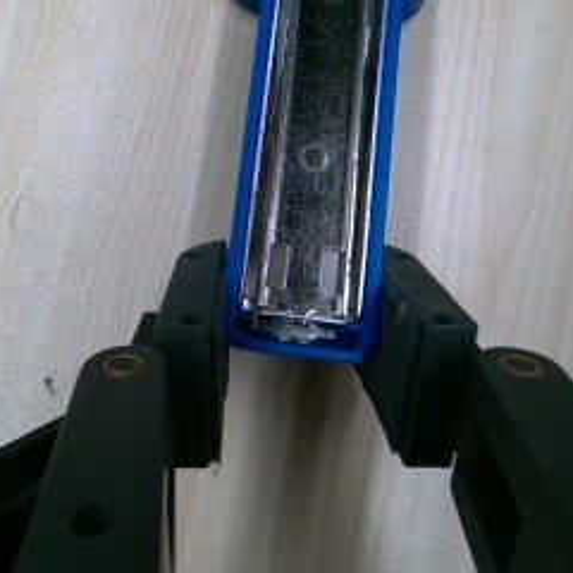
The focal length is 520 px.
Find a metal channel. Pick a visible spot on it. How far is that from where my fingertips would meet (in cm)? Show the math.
Where the fingertips would meet: pixel (304, 295), depth ≈ 11.2 cm
Metal channel: pixel (311, 182), depth ≈ 9.3 cm
Ahead = object depth - fingertip depth = 9.3 - 11.2 = -1.9 cm
Right of the fingertips ≈ 0.0 cm
Down from the fingertips ≈ -2.1 cm
Distance = sqrt(ahead^2 + right^2 + down^2) = sqrt((-1.9)^2 + 0.0^2 + (-2.1)^2) = 2.8 cm
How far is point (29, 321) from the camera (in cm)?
11.9
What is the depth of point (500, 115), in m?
0.124
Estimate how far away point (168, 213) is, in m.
0.122
